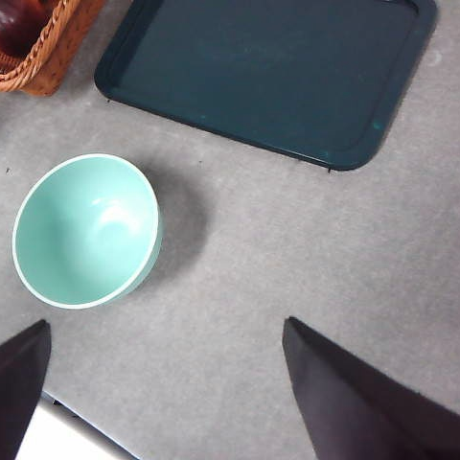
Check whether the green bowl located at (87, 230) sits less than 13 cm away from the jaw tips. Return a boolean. false
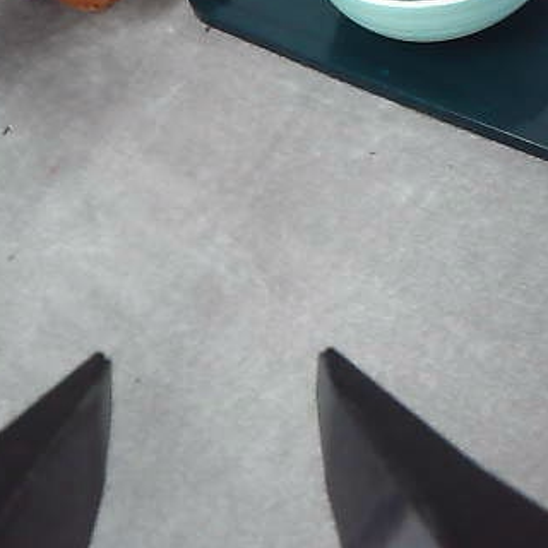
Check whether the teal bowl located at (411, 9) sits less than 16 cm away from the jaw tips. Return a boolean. false
